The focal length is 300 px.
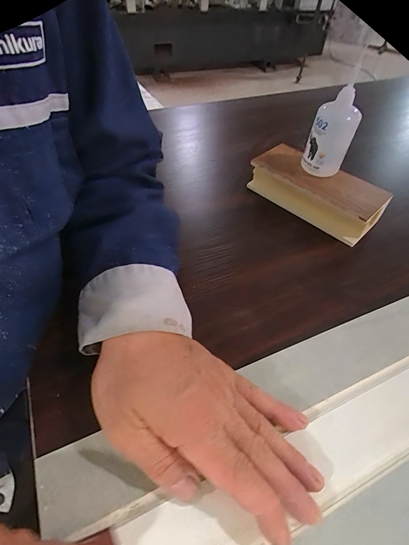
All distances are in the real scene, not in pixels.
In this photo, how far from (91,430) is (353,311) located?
0.838ft

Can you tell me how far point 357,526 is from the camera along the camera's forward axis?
195 millimetres

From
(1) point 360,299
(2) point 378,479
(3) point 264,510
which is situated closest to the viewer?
(3) point 264,510

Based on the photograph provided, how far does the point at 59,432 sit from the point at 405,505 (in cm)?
24.4

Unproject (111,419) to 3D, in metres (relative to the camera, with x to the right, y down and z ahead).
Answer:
(-0.056, 0.089, 0.183)

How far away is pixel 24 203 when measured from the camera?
0.191 metres

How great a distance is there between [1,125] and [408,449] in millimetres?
345

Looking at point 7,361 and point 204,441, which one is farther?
point 7,361

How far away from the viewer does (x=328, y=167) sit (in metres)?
0.392

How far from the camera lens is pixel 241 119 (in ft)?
2.437

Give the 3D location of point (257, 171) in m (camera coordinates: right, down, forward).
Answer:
(0.069, -0.133, 0.399)

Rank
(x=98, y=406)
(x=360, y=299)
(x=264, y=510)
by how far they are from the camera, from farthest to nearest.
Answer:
(x=360, y=299), (x=98, y=406), (x=264, y=510)

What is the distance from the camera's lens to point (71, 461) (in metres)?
0.209

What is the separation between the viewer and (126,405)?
0.181 meters

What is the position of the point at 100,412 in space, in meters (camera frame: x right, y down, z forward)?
(-0.065, 0.088, 0.191)

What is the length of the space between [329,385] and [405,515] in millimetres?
89

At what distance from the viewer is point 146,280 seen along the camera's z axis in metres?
0.235

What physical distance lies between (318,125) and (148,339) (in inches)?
11.78

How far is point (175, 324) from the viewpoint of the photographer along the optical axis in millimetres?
233

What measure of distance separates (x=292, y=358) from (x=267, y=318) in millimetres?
46

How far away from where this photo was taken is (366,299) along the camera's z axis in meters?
0.310

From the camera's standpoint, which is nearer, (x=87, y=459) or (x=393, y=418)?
(x=87, y=459)

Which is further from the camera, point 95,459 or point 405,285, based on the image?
point 405,285
